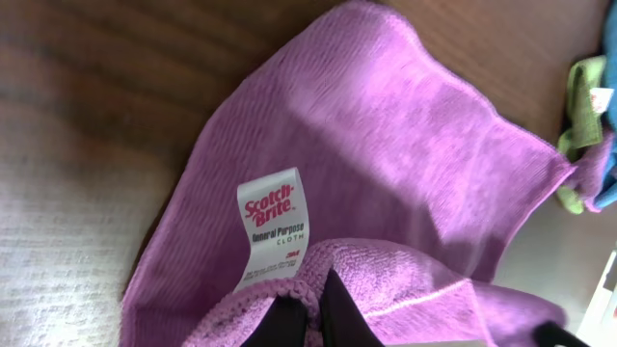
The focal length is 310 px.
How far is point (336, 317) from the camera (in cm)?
6.4
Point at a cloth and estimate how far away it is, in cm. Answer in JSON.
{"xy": [429, 177], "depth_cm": 20.0}
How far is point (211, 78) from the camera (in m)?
0.113
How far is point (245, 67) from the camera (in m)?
0.119
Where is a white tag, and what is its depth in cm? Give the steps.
Location: (601, 93)
Edges: (602, 88), (602, 112)
Apparent size = 112 - 88 = 24 px
Physical size ≈ 2.3 cm
Distance from the camera = focal length * physical size / apparent size = 310 * 2.3 / 24 = 29.7 cm
